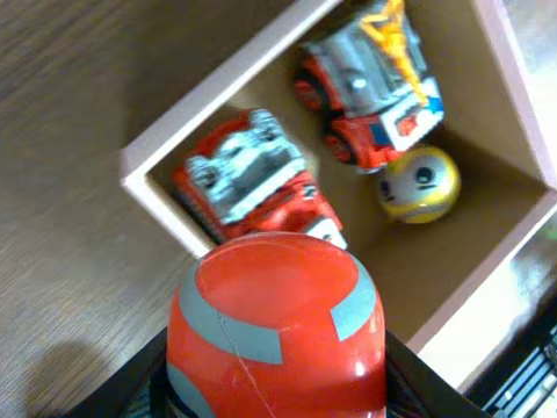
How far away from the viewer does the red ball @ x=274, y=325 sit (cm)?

roughly 6.9 cm

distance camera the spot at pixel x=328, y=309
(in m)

roughly 0.072 m

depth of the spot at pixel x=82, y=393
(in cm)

roughly 26.0 cm

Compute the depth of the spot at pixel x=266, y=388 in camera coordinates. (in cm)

roughly 6.7 cm

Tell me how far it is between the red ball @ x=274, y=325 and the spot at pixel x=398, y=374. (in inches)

roughly 0.9 in

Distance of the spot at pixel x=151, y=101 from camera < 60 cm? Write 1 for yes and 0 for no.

1

